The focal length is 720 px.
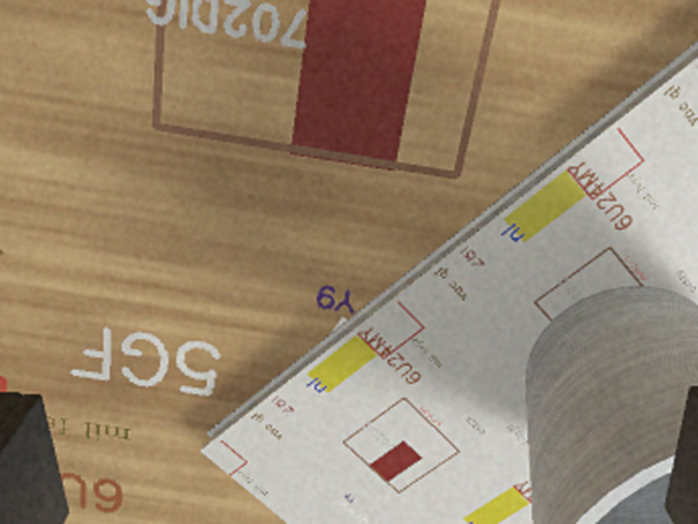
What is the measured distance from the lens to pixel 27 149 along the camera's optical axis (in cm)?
20.8

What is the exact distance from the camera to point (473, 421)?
0.746ft

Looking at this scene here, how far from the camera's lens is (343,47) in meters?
0.193

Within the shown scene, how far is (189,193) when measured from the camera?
0.211 metres

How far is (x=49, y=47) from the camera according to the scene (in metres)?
0.196

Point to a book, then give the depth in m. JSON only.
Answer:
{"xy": [690, 198], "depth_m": 0.195}

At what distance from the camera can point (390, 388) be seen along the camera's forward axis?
0.734ft

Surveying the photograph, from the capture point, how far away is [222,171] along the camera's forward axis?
20.8cm

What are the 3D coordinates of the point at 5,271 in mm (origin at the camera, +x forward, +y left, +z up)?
(224, 107, -3)

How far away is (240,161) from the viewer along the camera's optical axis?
0.678ft

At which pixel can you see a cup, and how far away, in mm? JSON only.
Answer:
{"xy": [625, 439], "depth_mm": 140}

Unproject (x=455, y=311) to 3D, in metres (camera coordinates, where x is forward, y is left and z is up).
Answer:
(0.212, -0.032, -0.015)
